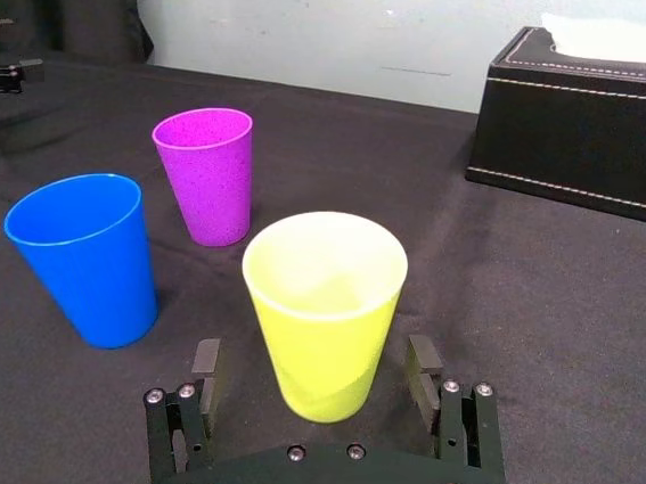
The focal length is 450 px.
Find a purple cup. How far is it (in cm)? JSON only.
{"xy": [206, 174], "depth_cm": 27.3}
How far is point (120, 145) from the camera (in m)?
0.47
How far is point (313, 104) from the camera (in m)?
0.53
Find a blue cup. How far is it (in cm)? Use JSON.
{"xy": [86, 256], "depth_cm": 19.9}
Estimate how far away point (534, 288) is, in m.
0.27
